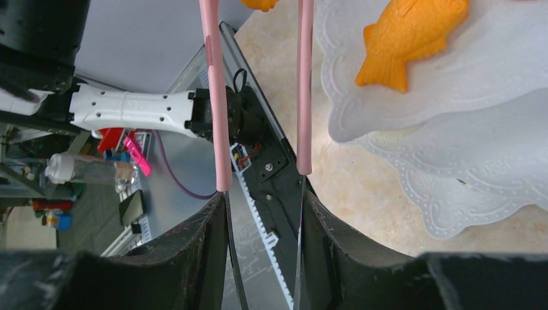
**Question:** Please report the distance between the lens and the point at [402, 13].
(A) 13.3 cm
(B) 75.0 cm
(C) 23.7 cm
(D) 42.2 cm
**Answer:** (A)

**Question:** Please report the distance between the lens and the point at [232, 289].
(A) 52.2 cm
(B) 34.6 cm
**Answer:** (A)

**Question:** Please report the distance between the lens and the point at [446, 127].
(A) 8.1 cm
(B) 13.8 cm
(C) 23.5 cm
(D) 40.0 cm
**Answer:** (C)

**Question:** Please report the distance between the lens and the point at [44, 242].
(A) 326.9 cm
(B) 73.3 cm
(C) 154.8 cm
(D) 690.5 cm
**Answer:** (A)

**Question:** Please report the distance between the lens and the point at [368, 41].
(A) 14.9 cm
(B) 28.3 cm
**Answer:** (A)

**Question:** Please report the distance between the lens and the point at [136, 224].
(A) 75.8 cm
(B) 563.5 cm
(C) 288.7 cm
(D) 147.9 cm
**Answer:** (A)

